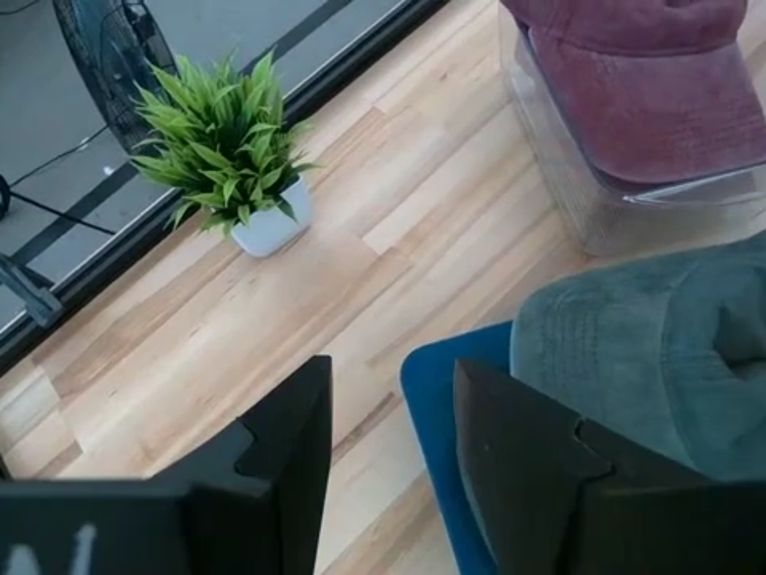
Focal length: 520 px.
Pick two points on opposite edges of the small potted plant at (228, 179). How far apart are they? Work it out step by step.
Physical span ≈ 15.0 cm
Edges: (184, 57), (256, 255)
Span in the image = √((256 - 184)² + (255 - 57)²) = 211 px
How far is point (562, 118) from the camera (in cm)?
33.8
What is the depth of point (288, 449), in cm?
6.6
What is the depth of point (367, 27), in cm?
50.4
